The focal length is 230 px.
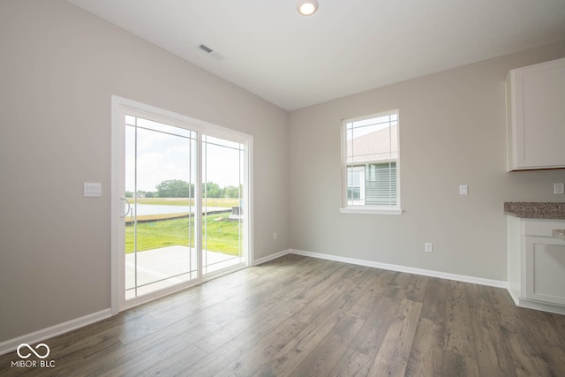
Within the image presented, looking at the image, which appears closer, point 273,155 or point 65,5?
point 65,5

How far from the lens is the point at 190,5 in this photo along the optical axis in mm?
2090

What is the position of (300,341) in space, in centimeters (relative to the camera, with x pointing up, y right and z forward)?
(-122, 14, 183)

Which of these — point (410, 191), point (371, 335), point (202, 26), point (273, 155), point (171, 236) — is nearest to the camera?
point (371, 335)

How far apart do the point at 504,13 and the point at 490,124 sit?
4.00 feet

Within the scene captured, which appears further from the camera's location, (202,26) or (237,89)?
(237,89)

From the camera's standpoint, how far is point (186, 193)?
9.75 feet

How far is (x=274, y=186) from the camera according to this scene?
4.35 meters

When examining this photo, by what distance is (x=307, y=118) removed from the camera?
4.49 meters

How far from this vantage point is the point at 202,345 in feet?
5.83

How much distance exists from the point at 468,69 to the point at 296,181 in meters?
3.05

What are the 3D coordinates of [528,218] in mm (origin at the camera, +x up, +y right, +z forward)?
(-297, 2431, 2268)

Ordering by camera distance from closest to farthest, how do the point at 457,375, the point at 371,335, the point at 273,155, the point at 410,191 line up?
the point at 457,375 → the point at 371,335 → the point at 410,191 → the point at 273,155

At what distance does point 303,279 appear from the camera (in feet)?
10.4

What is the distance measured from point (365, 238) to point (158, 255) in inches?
119

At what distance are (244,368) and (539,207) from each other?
3.21 metres

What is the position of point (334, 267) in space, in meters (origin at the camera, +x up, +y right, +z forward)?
(-1.27, 0.83, 3.70)

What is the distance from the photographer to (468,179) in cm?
301

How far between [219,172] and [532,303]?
391 centimetres

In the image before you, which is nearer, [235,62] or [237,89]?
[235,62]

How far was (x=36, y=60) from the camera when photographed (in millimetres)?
1882

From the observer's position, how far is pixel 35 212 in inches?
73.4

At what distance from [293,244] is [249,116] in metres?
2.57
